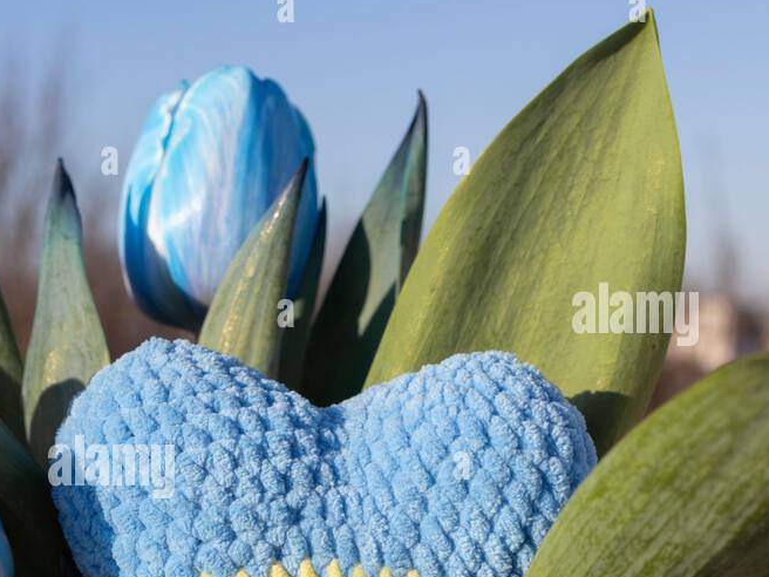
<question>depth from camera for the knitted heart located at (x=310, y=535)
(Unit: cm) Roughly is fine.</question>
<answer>Estimated at 34 centimeters.</answer>
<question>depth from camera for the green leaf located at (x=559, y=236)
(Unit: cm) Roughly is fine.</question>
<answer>Estimated at 39 centimeters.</answer>
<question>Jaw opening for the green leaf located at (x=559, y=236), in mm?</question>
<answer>Maybe 48 millimeters.</answer>
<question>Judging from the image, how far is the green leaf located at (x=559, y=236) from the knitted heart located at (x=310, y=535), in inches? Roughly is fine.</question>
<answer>Estimated: 4 inches.</answer>
